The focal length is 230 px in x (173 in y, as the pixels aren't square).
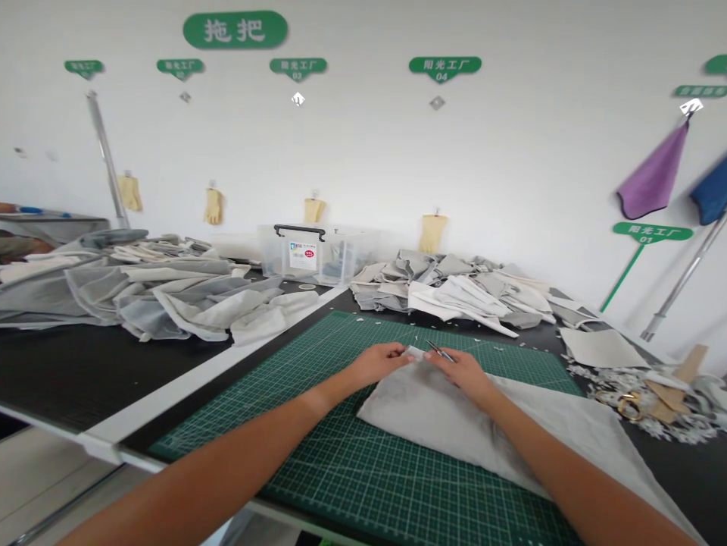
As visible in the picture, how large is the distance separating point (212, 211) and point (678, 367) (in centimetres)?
260.3

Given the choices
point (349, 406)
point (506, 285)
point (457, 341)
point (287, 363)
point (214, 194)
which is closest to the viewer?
point (349, 406)

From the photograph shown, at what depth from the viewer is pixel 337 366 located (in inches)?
19.01

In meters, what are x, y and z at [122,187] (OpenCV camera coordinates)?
(-2.068, -1.002, 2.366)

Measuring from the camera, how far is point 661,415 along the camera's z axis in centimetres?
34.2

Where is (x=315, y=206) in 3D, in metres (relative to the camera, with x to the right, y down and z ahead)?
(-0.280, -0.554, 1.507)

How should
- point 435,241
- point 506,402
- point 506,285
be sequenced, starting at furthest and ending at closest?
point 435,241 → point 506,285 → point 506,402

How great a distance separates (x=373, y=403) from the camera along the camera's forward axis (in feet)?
1.23

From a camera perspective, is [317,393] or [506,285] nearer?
[317,393]

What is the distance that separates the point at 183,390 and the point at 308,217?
1383mm

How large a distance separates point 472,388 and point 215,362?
466 mm

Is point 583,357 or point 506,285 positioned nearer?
point 583,357

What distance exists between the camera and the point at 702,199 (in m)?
0.80

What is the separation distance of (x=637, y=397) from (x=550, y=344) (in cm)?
21.1

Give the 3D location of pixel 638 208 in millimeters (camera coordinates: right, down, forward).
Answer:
(1276, -395, 889)

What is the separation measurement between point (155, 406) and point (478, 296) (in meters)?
0.78

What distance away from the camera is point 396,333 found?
0.61 meters

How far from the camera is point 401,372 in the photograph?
0.44 m

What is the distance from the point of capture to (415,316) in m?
0.73

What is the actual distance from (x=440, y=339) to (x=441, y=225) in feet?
3.00

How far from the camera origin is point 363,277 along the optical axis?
3.386ft

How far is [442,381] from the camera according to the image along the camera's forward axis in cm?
42.8

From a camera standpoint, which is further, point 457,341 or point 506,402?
point 457,341
